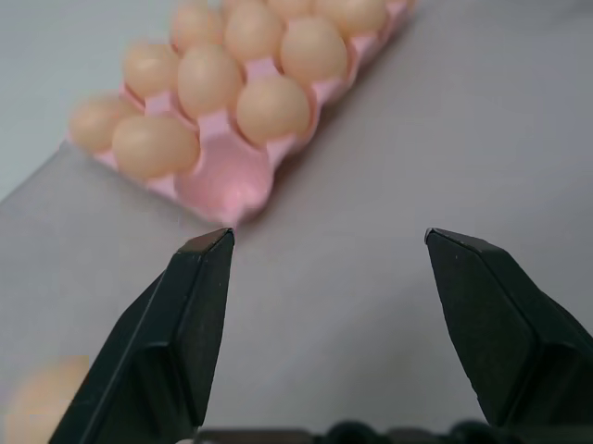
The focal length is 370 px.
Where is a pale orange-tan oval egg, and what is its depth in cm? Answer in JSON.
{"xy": [95, 117], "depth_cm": 19.6}
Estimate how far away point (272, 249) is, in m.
0.178
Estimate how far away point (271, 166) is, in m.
0.180
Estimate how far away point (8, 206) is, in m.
0.220
